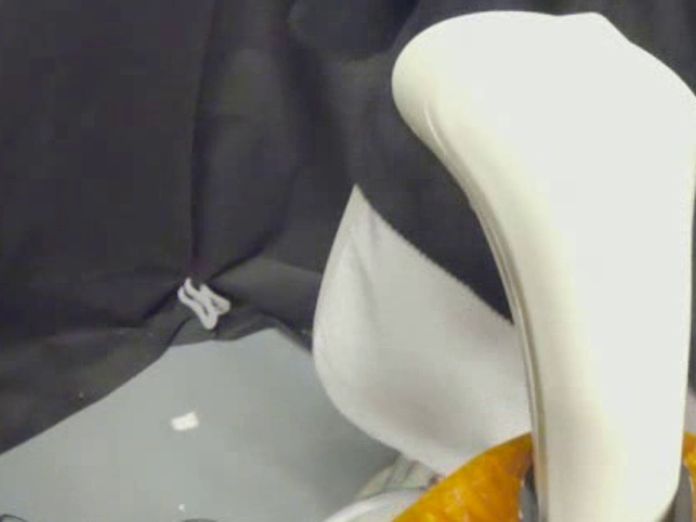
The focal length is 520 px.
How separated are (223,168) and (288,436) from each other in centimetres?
60.3

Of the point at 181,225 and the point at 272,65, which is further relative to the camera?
the point at 181,225

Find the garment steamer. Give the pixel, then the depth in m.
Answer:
[578, 285], 0.106 m

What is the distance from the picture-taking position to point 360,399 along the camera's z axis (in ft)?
0.975

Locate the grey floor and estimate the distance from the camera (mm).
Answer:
(213, 444), 1015 mm

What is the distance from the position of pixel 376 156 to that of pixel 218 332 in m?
1.107

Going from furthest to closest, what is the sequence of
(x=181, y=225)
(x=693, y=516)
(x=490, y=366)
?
1. (x=181, y=225)
2. (x=490, y=366)
3. (x=693, y=516)

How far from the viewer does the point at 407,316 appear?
0.238m

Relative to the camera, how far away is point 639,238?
0.102 meters

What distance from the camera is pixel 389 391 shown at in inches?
10.85

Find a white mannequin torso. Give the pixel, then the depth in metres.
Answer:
(399,350), 0.254 metres

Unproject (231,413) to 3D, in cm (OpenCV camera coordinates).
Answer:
(-28.9, 36.2, 108.1)

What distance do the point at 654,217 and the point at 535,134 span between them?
0.118 ft

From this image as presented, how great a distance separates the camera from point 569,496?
0.096m

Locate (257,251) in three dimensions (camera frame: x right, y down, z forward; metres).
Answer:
(-0.202, -0.020, 1.133)

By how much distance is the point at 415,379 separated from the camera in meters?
0.258

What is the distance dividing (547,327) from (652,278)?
27mm

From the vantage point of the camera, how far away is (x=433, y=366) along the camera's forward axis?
0.245 meters

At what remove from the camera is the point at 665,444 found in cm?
9.3

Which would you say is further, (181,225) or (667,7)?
(181,225)
